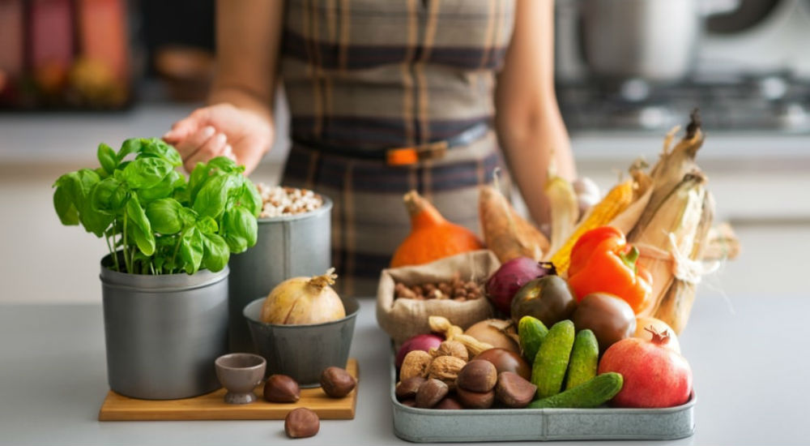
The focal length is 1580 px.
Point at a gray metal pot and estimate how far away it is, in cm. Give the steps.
Position in the image: (276, 263)
Edge pixels: (229, 344), (330, 199)
Span in the image = sqrt((330 - 229)^2 + (344 - 199)^2) = 177 px
Actual span ≈ 18.5 cm
Depth = focal length * actual span / span in the image = 1580 * 18.5 / 177 = 165.1 cm
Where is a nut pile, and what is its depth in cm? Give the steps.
Position in the image: (458, 381)
Edge pixels: (399, 375), (535, 391)
Span in the image = sqrt((535 - 399)^2 + (391 - 375)^2) = 137 px
Actual span ≈ 12.8 cm
Depth = focal length * actual span / span in the image = 1580 * 12.8 / 137 = 147.6 cm
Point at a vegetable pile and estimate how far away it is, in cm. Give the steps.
Position in the image: (586, 295)
Edge pixels: (426, 407), (710, 195)
Span in the image = sqrt((710 - 426)^2 + (407 - 195)^2) = 354 px
Actual span ≈ 35.4 cm
Depth = focal length * actual span / span in the image = 1580 * 35.4 / 354 = 158.0 cm
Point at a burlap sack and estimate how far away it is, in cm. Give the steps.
Position in the image: (419, 310)
Edge pixels: (377, 318), (500, 266)
Span in the image = sqrt((500 - 377)^2 + (318 - 266)^2) = 134 px
Actual span ≈ 14.1 cm
Depth = focal length * actual span / span in the image = 1580 * 14.1 / 134 = 166.3 cm
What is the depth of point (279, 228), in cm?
164.8
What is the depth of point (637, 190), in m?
1.73
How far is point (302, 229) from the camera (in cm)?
166.4
